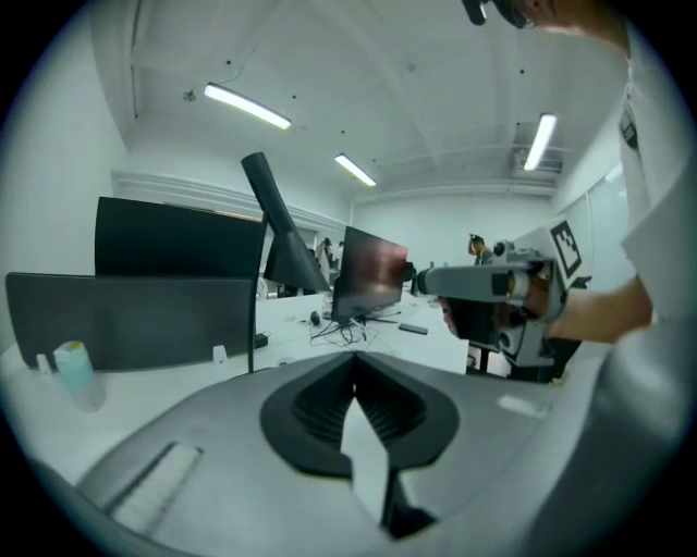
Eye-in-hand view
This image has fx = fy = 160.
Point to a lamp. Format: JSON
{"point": [276, 224]}
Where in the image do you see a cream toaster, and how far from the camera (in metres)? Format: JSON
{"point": null, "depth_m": null}
